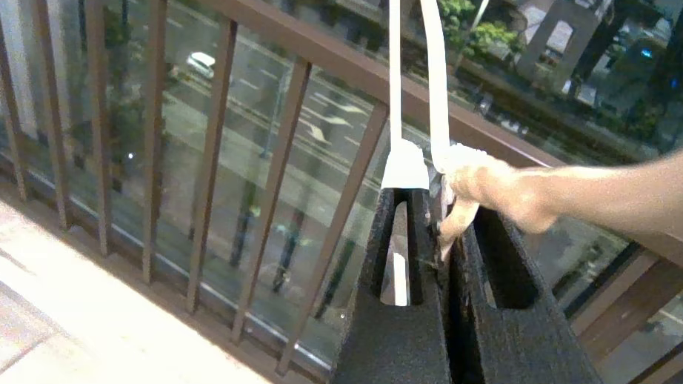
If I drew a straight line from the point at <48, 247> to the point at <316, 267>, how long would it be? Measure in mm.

750 millimetres

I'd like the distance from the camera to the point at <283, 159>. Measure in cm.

78.3 centimetres

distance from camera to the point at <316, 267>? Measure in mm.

895 millimetres

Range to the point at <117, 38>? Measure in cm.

83.9 centimetres

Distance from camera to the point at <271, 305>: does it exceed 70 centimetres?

Yes

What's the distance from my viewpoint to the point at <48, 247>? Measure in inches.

48.9 inches

